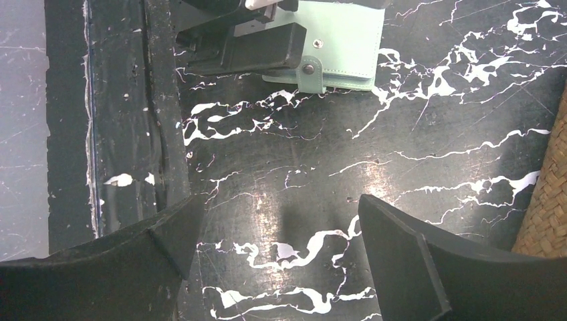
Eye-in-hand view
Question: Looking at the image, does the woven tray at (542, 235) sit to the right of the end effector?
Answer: Yes.

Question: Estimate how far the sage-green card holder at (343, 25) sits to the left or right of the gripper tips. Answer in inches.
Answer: Approximately 2.2 in right.

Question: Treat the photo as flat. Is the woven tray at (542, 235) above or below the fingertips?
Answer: In the photo, the woven tray at (542, 235) is below the fingertips.

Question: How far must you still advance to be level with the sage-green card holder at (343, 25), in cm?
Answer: About 17.5 cm.

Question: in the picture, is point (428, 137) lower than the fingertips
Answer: No.

